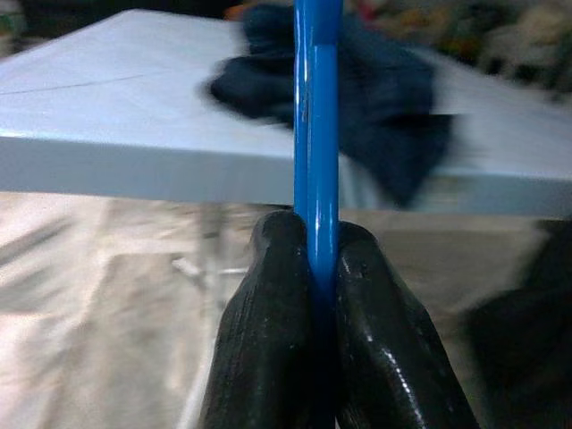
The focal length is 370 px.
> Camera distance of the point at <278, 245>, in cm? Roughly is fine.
7
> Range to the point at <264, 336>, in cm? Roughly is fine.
6
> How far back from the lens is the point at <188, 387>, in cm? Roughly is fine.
82
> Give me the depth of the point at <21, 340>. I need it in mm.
854
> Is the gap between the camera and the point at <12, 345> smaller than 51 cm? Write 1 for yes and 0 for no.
0
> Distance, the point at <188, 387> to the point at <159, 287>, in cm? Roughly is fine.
32
